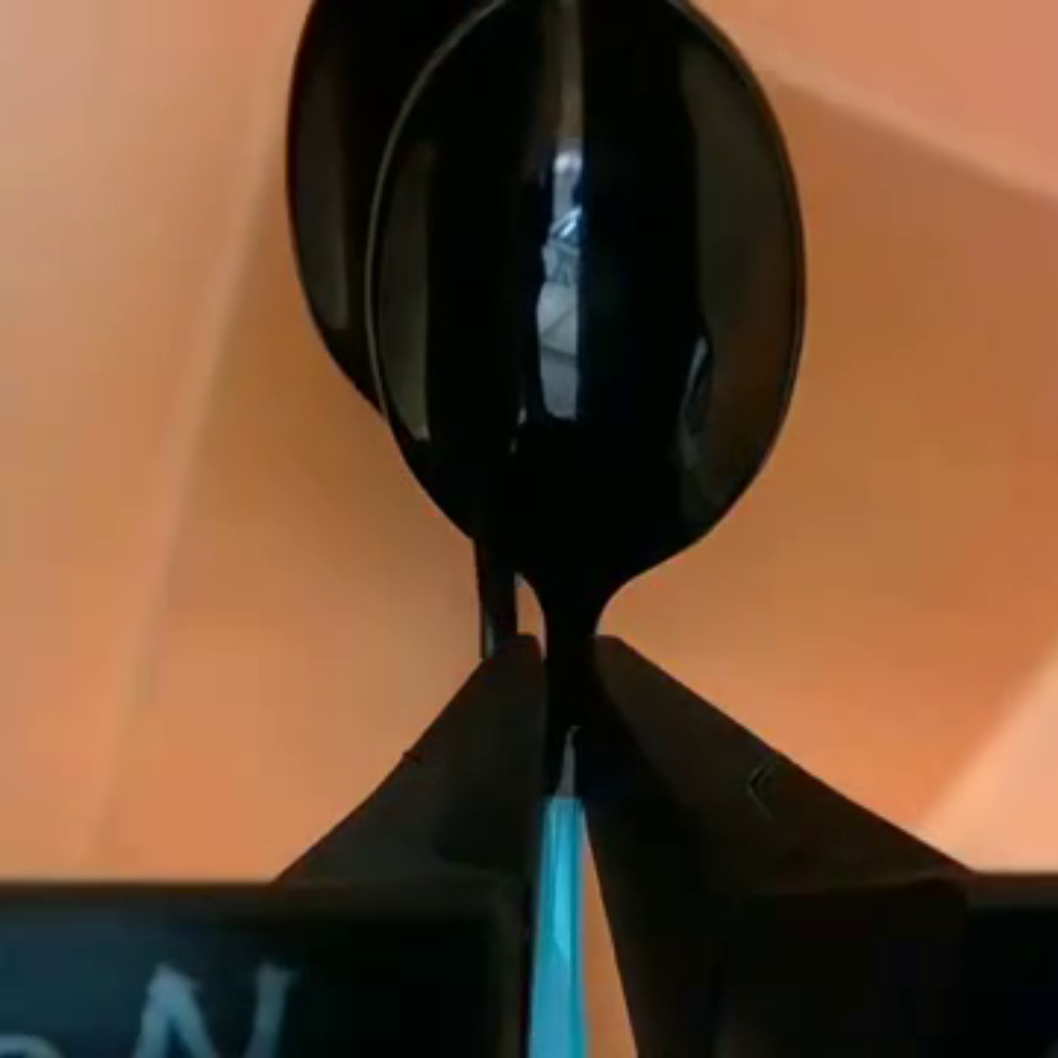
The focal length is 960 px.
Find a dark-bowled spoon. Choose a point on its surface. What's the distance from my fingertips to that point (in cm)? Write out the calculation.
Where the fingertips would meet: pixel (581, 683), depth ~ 10.9 cm
Dark-bowled spoon: pixel (589, 254), depth ~ 8.7 cm
Ahead = object depth - fingertip depth = 8.7 - 10.9 = -2.2 cm
Right of the fingertips ~ -0.1 cm
Down from the fingertips ~ -4.3 cm
Straight-line distance = sqrt(ahead**2 + right**2 + down**2) = sqrt((-2.2)**2 + (-0.1)**2 + (-4.3)**2) = 4.8 cm
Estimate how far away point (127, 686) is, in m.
0.132
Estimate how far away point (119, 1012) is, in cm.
3.4
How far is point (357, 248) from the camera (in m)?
0.094
